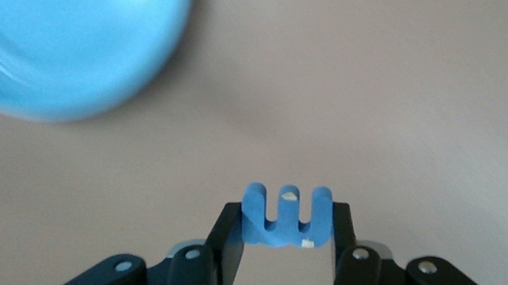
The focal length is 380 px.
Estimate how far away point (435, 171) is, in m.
0.271
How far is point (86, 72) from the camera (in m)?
0.253
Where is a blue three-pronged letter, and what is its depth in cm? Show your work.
Pixel: (285, 214)
Opposite edges: (286, 246), (288, 185)
Size in pixels = √((288 - 286)² + (246 - 185)²) = 61 px
Real size ≈ 2.3 cm
Depth = focal length · real size / size in pixels = 380 · 2.3 / 61 = 14.3 cm
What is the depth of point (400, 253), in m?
0.275
